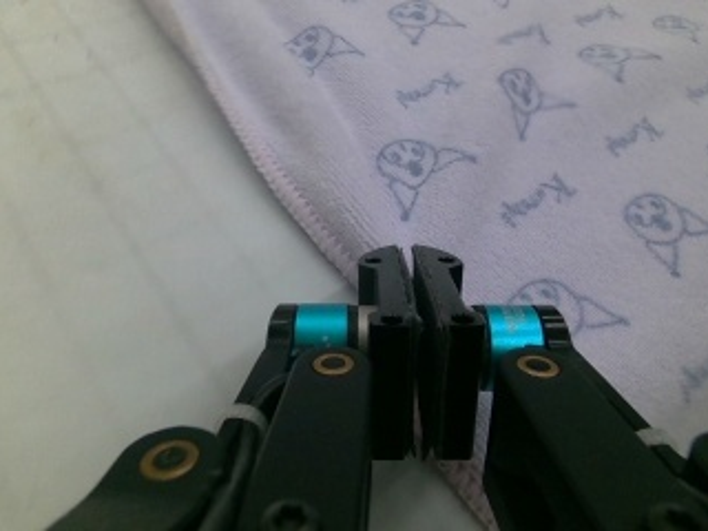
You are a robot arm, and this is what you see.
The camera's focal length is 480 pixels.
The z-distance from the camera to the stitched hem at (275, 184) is 12.3 cm.
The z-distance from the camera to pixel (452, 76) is 17.0 cm.
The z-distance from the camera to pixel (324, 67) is 16.0 cm.
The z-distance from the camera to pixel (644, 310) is 11.3 cm.
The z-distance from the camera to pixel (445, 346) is 7.4 cm.
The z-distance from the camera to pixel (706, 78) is 19.4 cm.
